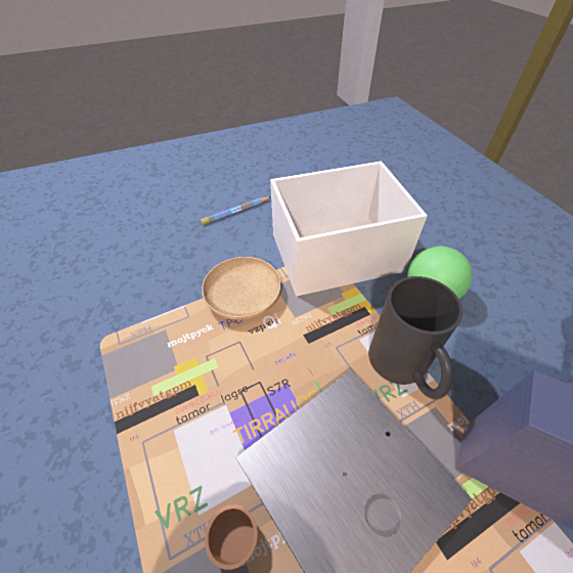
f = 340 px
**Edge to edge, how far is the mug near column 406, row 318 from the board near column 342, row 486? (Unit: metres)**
0.025

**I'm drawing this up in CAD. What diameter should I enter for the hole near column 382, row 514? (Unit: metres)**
0.031

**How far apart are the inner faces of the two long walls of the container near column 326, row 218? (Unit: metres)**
0.117

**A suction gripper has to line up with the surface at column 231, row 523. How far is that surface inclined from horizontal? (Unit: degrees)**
0

